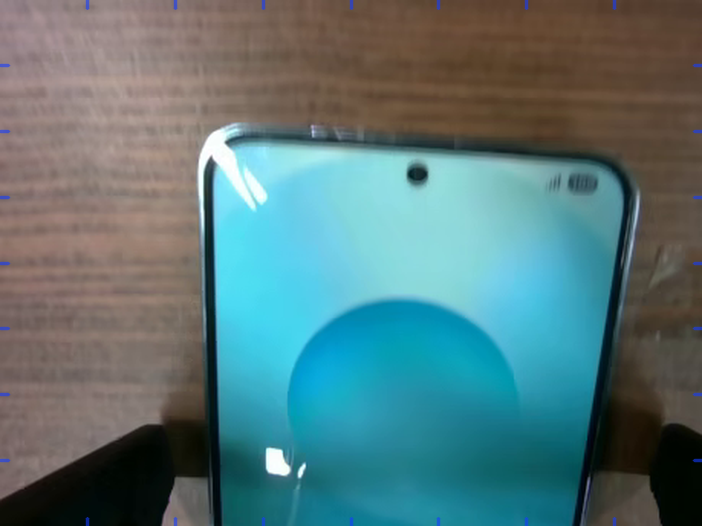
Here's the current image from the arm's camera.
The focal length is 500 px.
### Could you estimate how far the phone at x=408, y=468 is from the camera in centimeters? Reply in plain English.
The estimated depth of the phone at x=408, y=468 from the camera is 10 cm.

